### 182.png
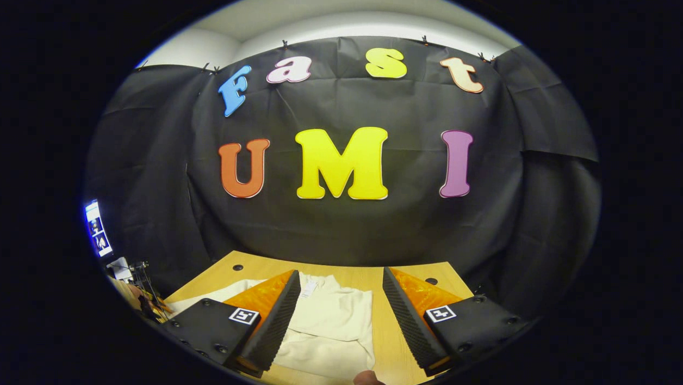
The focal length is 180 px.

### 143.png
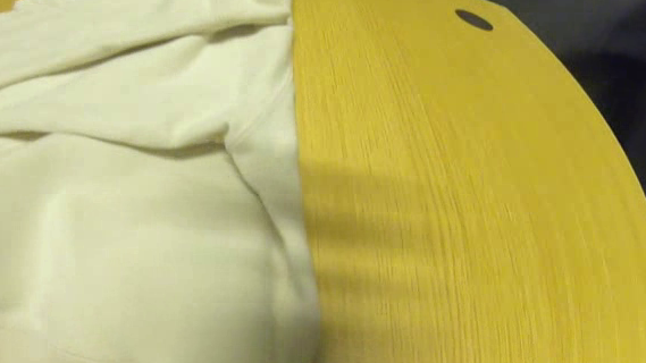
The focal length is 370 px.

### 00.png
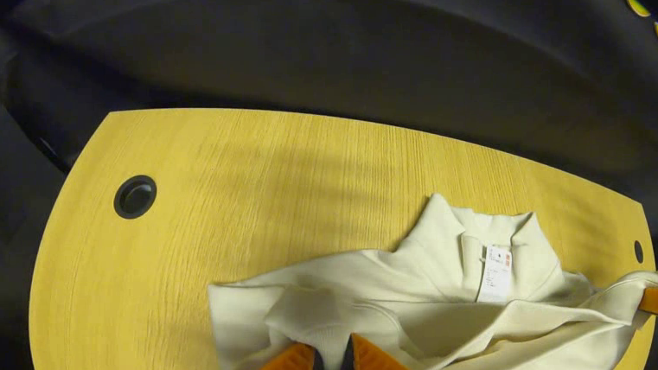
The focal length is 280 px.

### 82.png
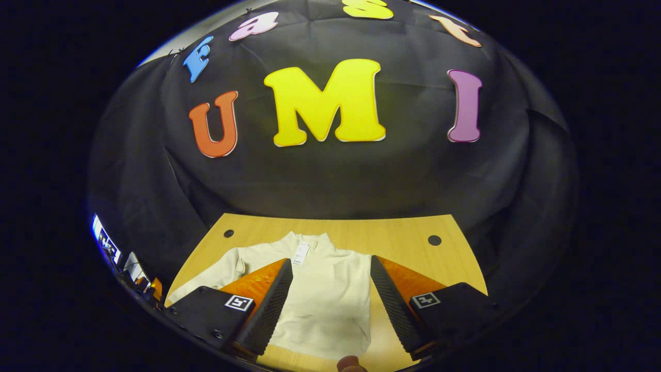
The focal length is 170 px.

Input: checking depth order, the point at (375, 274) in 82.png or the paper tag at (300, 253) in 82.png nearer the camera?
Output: the point at (375, 274) in 82.png
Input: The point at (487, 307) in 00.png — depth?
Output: approximately 8.0 in
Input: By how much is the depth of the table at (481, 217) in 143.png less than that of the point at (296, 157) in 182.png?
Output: 18.8 in
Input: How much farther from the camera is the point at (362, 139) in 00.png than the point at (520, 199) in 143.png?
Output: 3.0 in
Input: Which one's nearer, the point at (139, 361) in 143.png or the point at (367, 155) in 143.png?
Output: the point at (139, 361) in 143.png
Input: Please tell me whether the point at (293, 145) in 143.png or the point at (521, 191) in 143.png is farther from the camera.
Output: the point at (521, 191) in 143.png
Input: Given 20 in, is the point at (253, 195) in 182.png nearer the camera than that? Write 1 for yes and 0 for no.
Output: 0
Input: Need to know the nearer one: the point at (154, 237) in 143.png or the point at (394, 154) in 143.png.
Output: the point at (154, 237) in 143.png
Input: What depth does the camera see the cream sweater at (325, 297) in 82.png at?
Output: approximately 14.4 in
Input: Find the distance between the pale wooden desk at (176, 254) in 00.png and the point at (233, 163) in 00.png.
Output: approximately 5.0 in
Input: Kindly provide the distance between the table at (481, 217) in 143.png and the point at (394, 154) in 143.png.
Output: approximately 2.9 in
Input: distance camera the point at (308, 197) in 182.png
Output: approximately 28.2 in
